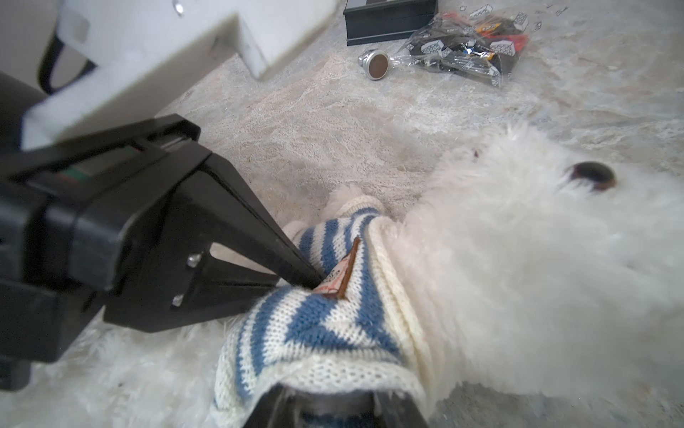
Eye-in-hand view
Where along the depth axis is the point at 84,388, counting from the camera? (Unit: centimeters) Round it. 21 cm
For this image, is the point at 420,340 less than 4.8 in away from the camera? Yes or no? Yes
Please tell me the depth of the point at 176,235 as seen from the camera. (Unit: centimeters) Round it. 8 cm
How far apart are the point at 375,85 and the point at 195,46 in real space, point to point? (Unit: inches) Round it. 11 in
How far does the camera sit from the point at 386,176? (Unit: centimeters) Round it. 24 cm
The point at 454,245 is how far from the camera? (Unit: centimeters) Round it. 10 cm
